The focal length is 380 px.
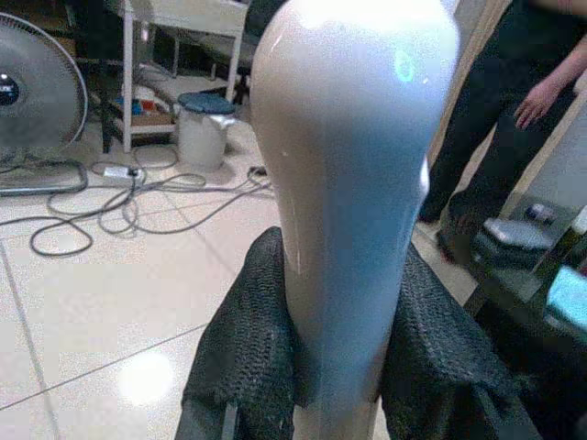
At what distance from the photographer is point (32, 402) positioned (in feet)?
2.324

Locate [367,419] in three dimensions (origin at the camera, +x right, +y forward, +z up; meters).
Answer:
(0.017, 0.089, -0.048)

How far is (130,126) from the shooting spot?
148.7cm

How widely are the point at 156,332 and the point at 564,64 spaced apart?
54.04 inches

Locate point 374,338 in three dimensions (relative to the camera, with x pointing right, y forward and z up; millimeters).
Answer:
(13, 63, -20)

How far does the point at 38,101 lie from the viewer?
1112 millimetres

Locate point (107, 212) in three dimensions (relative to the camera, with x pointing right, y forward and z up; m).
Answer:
(-0.605, 1.192, 0.027)

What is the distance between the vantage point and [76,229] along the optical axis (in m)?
1.092

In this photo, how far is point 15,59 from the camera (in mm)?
1060

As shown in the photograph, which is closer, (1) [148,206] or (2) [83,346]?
(2) [83,346]

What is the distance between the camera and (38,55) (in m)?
1.091

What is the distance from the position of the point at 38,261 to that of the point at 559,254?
4.241 ft

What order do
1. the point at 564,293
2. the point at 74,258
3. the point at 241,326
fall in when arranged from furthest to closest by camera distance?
the point at 74,258, the point at 564,293, the point at 241,326

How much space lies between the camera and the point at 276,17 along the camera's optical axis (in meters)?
0.069

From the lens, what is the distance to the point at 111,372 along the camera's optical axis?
78.6 cm

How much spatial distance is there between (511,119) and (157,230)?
1.241 meters

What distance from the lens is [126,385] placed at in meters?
0.774

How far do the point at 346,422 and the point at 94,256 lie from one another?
110.6cm

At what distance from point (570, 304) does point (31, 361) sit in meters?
1.090

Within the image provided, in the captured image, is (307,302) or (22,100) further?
(22,100)

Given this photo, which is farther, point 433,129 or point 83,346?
point 83,346

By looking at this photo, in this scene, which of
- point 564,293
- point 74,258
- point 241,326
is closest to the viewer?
point 241,326

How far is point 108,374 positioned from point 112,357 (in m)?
0.040
